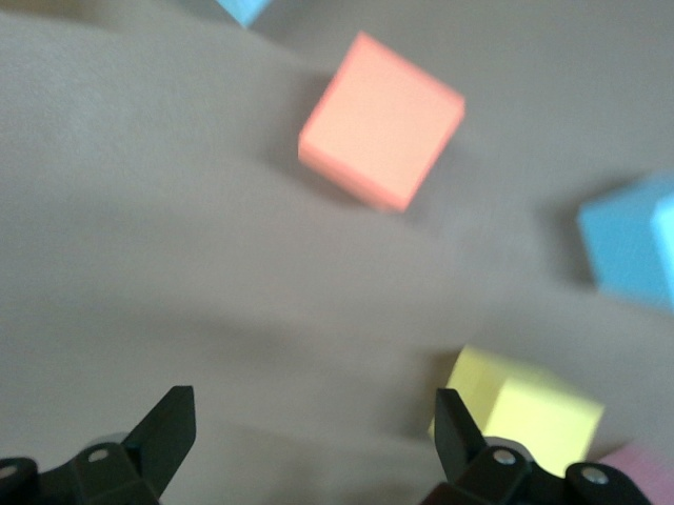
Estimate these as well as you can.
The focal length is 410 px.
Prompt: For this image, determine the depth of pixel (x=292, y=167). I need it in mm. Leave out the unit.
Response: 253

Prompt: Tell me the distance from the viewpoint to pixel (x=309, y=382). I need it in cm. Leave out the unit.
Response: 26.7

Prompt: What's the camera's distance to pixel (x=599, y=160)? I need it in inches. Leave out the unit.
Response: 10.7

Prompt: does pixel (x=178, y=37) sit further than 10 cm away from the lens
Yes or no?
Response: Yes.

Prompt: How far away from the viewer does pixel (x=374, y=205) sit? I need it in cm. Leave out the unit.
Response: 26.0

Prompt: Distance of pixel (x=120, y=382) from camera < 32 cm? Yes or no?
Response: Yes.

